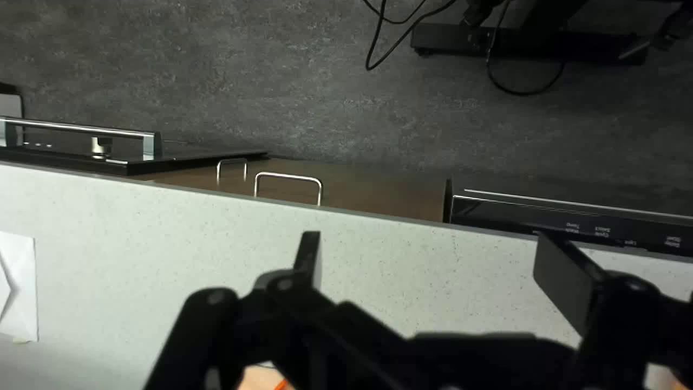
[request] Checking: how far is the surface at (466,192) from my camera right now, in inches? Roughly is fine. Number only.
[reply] 19
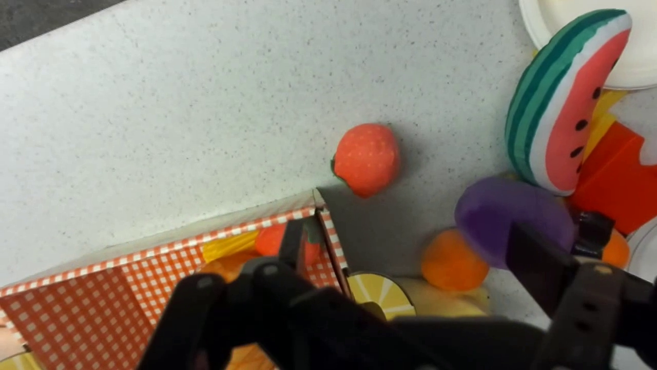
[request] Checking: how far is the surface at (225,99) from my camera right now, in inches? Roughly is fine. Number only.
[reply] 13
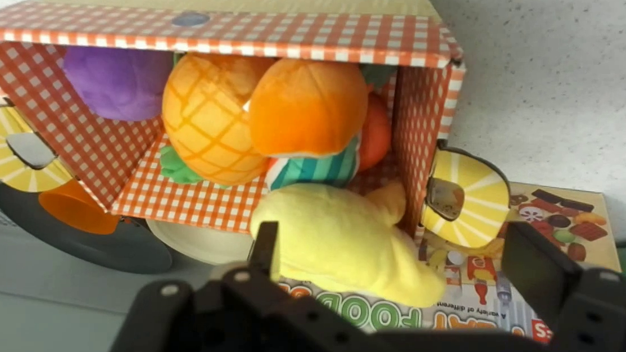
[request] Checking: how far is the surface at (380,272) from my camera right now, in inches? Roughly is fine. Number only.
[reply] 9
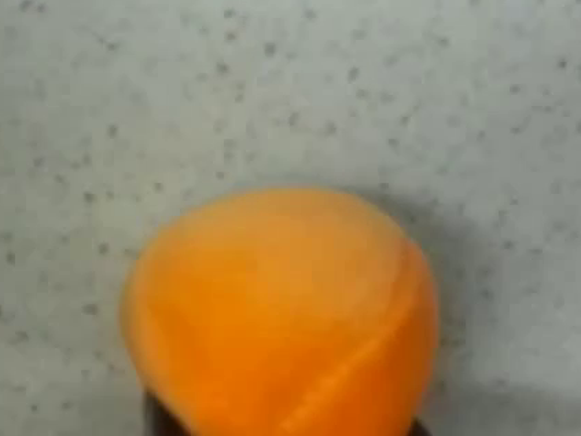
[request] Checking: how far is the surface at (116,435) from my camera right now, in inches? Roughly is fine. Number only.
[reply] 7
